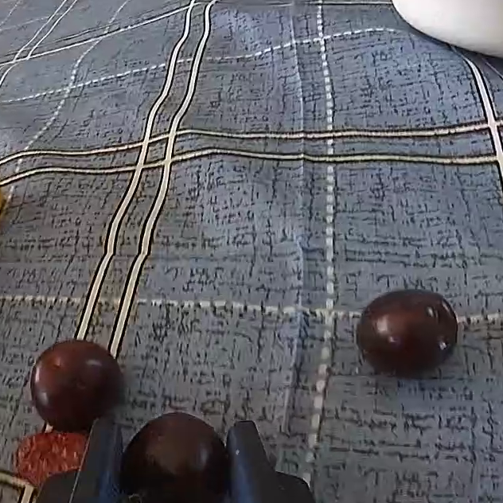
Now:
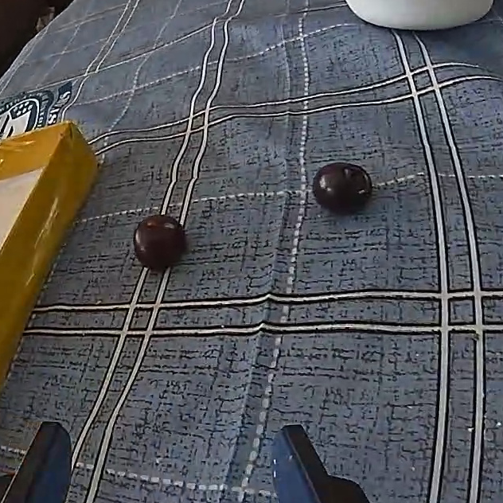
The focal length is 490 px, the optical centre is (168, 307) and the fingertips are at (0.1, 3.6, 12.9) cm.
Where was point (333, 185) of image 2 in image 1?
[399, 334]
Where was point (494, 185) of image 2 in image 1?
out of view
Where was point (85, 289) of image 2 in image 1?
out of view
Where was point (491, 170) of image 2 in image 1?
out of view
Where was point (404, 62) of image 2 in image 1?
[485, 103]
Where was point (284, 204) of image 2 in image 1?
[296, 335]
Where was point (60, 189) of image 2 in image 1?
out of view
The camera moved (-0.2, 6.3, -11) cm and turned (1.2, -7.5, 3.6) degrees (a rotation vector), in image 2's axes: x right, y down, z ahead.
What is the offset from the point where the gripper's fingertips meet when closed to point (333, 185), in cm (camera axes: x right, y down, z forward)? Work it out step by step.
In image 1: (399, 334)
Lens distortion: large, but it has little effect on this depth
Without the rotation = (399, 334) rotated by (-1.2, 7.5, -3.6) degrees = (485, 329)
Parallax in x = 485 - 333 = 152 px
Pixels from centre = 485 - 168 = 317 px
Depth = (focal length * move right - pixels from centre * move ahead) / parallax = (490 * (-0.2) - 317 * (-11)) / 152 = (-98 - (-3487)) / 152 = 3389 / 152 = 22.3 cm
Right of the camera ~ 8.0 cm
Down from the camera ~ -5.9 cm
Offset = (right, down, depth) - fingertips = (8.0, -5.9, 22.3) - (0.1, 3.6, 12.9) = (7.9, -9.5, 9.4) cm
Between the fingers? no
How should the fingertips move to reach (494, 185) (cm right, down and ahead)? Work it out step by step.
In image 1: out of view, so can't triangulate
Depth ~ 19.4 cm
Right of the camera ~ 15.8 cm
Down from the camera ~ -5.9 cm
Offset = (right, down, depth) - fingertips = (15.8, -5.9, 19.4) - (0.1, 3.6, 12.9) = (15.7, -9.5, 6.5) cm
Between the fingers? no
